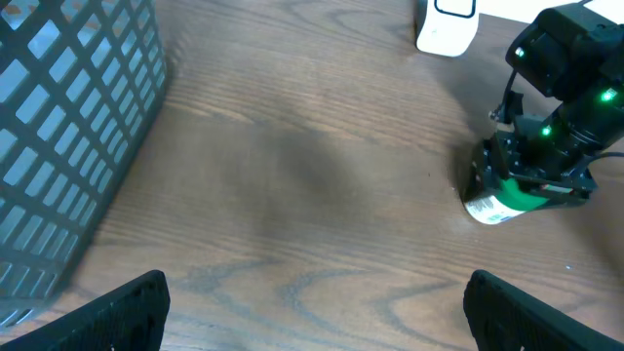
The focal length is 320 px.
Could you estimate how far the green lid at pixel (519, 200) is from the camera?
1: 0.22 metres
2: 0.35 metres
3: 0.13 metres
2: 0.35 metres

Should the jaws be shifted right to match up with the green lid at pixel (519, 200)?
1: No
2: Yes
2: Yes

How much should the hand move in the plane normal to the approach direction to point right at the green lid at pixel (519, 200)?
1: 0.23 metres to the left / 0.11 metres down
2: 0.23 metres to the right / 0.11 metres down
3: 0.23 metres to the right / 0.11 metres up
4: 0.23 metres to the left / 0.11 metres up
2: 0.23 metres to the right / 0.11 metres down

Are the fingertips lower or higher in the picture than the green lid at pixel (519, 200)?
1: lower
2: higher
1: lower

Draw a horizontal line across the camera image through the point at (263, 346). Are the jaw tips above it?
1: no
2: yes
2: yes

